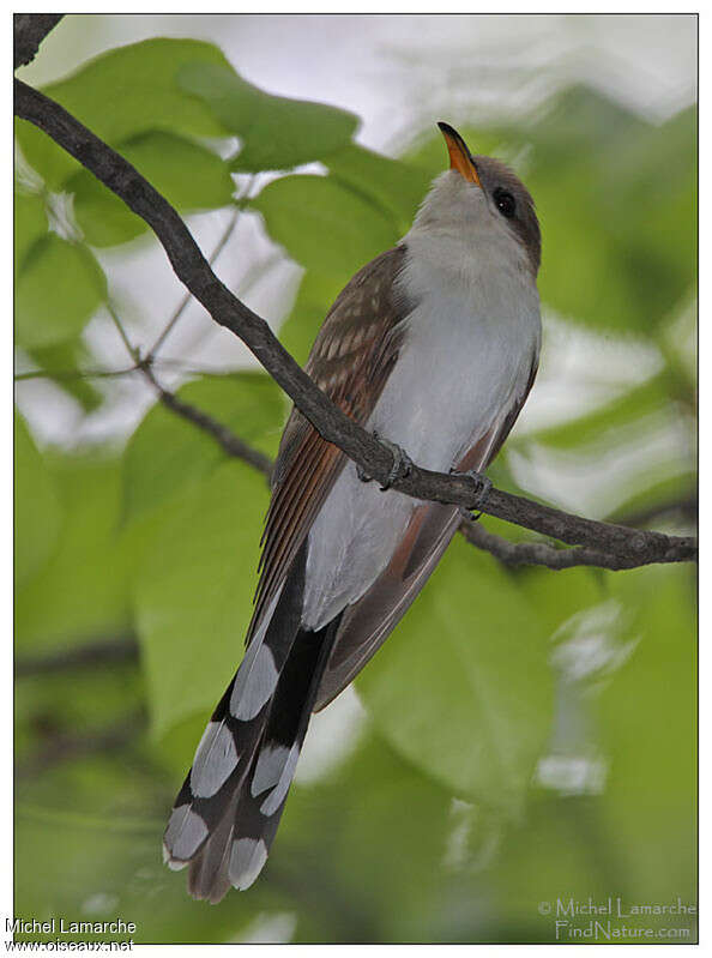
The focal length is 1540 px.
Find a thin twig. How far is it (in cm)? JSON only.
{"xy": [302, 381], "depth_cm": 43.2}
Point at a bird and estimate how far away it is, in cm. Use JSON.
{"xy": [355, 530], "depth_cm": 54.7}
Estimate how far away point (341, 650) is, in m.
0.521
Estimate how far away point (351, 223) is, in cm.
51.9
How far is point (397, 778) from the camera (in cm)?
68.0
